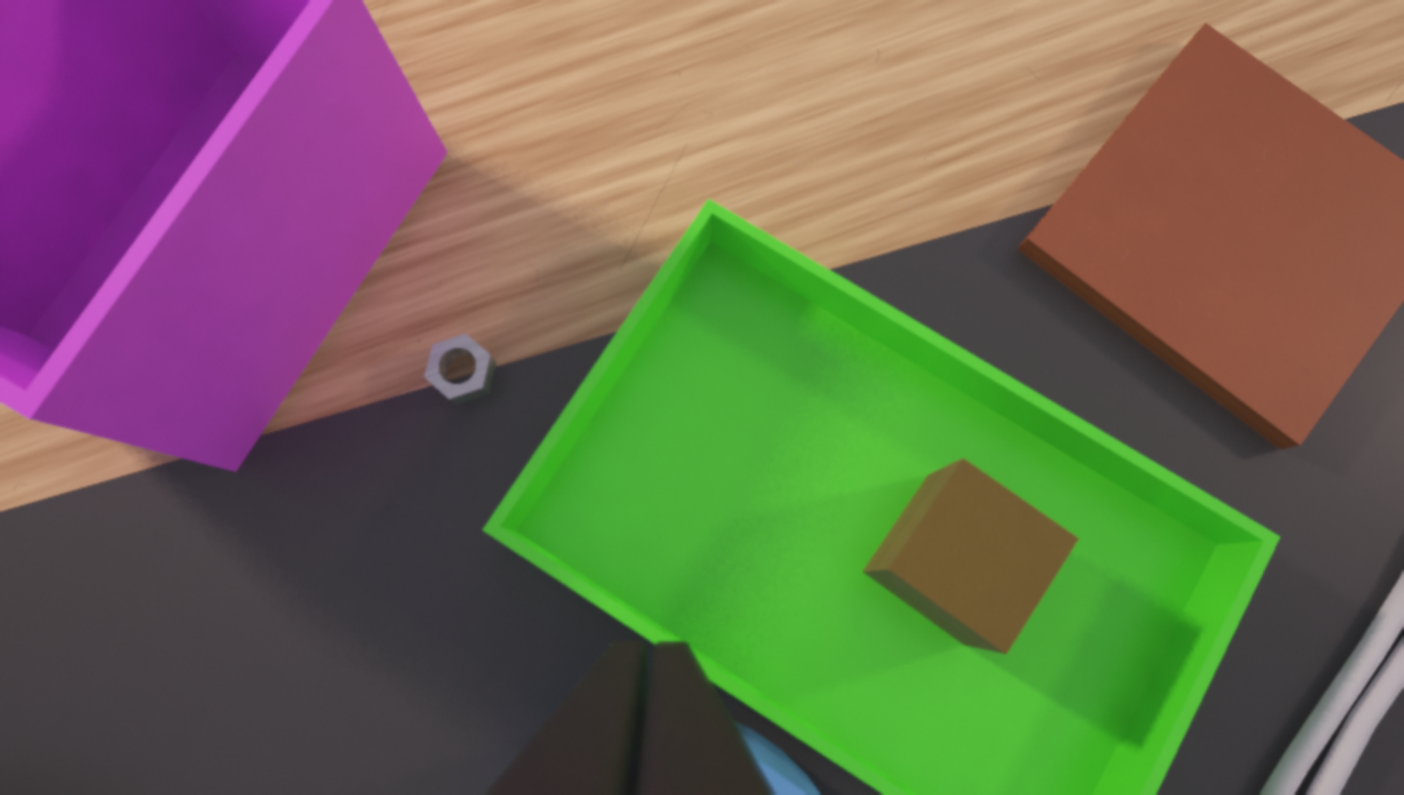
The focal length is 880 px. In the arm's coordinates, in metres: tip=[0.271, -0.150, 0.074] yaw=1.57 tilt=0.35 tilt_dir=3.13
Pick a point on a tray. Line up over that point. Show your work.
Tray: at (798, 484)
Spot straight below the gripper: (663, 648)
Offset right in the picture ≈ 0.035 m
Offset up in the picture ≈ 0.041 m
Picture right, in the arm's axes = (cos(yaw), sin(yaw)) = (cos(1.57), sin(1.57)) = (0.001, 1.000)
Picture up, in the arm's axes = (-sin(yaw), cos(yaw)) = (-1.000, 0.001)
Move = offset right · picture right + offset up · picture up = 0.035 · (0.001, 1.000) + 0.041 · (-1.000, 0.001) = (-0.041, 0.035) m
New position = tip + move = (0.271, -0.150) + (-0.041, 0.035) = (0.230, -0.115) m
Length of the move = √((-0.041)² + 0.035²) = 0.054 m
Lined up before moving (within 0.02 m)? 0.054 ≥ 0.02, so no
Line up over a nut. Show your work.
Nut: at (451, 353)
Spot straight below the gripper: (663, 648)
Offset right in the picture ≈ -0.060 m
Offset up in the picture ≈ 0.077 m
Picture right, in the arm's axes = (cos(yaw), sin(yaw)) = (cos(1.57), sin(1.57)) = (0.001, 1.000)
Picture up, in the arm's axes = (-sin(yaw), cos(yaw)) = (-1.000, 0.001)
Move = offset right · picture right + offset up · picture up = -0.060 · (0.001, 1.000) + 0.077 · (-1.000, 0.001) = (-0.077, -0.060) m
New position = tip + move = (0.271, -0.150) + (-0.077, -0.060) = (0.194, -0.210) m
Length of the move = √((-0.077)² + (-0.060)²) = 0.098 m
Lined up before moving (within 0.02 m)? 0.098 ≥ 0.02, so no
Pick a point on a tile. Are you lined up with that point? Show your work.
Tile: at (1237, 236)
Spot straight below the gripper: (663, 648)
Offset right in the picture ≈ 0.160 m
Offset up in the picture ≈ 0.111 m
Picture right, in the arm's axes = (cos(yaw), sin(yaw)) = (cos(1.57), sin(1.57)) = (0.001, 1.000)
Picture up, in the arm's axes = (-sin(yaw), cos(yaw)) = (-1.000, 0.001)
Move = offset right · picture right + offset up · picture up = 0.160 · (0.001, 1.000) + 0.111 · (-1.000, 0.001) = (-0.111, 0.160) m
New position = tip + move = (0.271, -0.150) + (-0.111, 0.160) = (0.160, 0.010) m
Length of the move = √((-0.111)² + 0.160²) = 0.195 m
Lined up (within 0.02 m)? 0.195 ≥ 0.02, so no
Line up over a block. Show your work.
Block: at (971, 557)
Spot straight below the gripper: (663, 648)
Offset right in the picture ≈ 0.070 m
Offset up in the picture ≈ 0.021 m
Picture right, in the arm's axes = (cos(yaw), sin(yaw)) = (cos(1.57), sin(1.57)) = (0.001, 1.000)
Picture up, in the arm's axes = (-sin(yaw), cos(yaw)) = (-1.000, 0.001)
Move = offset right · picture right + offset up · picture up = 0.070 · (0.001, 1.000) + 0.021 · (-1.000, 0.001) = (-0.021, 0.070) m
New position = tip + move = (0.271, -0.150) + (-0.021, 0.070) = (0.250, -0.080) m
Length of the move = √((-0.021)² + 0.070²) = 0.073 m
Lined up before moving (within 0.02 m)? 0.073 ≥ 0.02, so no
